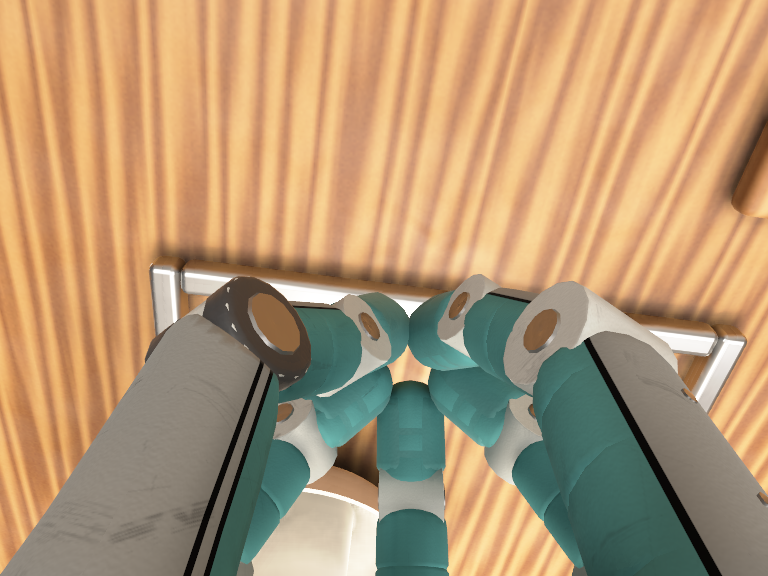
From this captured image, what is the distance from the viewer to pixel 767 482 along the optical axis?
396 millimetres

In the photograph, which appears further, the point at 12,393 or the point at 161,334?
the point at 12,393

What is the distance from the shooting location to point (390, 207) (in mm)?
302

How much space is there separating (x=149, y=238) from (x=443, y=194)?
0.173m

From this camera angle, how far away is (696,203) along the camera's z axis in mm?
295

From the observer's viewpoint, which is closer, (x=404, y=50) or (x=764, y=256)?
(x=404, y=50)

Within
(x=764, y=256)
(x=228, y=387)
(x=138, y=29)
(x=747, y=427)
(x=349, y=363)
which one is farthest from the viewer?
(x=747, y=427)

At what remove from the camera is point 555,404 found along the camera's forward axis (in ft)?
0.217

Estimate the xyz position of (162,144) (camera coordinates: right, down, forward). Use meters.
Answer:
(-0.119, -0.077, 0.289)

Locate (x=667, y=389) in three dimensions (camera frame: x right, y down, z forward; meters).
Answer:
(0.032, 0.011, 0.061)

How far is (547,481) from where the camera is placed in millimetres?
113

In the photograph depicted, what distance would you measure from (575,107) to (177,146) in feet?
0.685

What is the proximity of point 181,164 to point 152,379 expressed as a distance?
25.7cm

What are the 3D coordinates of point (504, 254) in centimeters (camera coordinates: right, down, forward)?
(7.0, -2.0, 31.4)

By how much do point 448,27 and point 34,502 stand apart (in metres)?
0.464

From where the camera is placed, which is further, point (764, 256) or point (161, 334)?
point (764, 256)

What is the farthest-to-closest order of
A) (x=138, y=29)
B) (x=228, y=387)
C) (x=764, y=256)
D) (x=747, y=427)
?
(x=747, y=427), (x=764, y=256), (x=138, y=29), (x=228, y=387)

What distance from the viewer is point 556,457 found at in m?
0.063

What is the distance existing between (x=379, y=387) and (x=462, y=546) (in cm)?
36.6

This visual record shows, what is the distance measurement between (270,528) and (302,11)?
0.758 ft

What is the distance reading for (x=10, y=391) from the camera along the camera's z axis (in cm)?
37.6

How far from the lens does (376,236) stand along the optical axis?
31.1 cm

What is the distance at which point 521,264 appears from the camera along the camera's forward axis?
1.038ft
